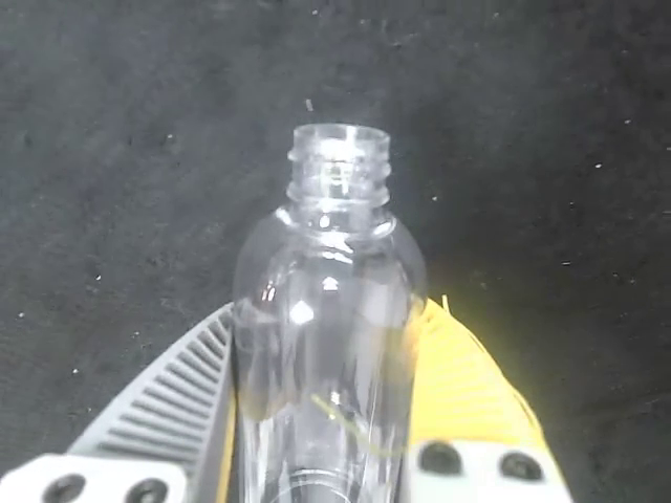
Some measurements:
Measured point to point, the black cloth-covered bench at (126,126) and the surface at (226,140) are 3 cm apart.
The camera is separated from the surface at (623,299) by 16 cm.
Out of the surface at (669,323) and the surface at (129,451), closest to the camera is the surface at (129,451).
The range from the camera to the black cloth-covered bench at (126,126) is 15 cm.
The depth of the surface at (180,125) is 15 cm.
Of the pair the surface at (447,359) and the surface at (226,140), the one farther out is the surface at (226,140).
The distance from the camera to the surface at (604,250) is 15 cm.
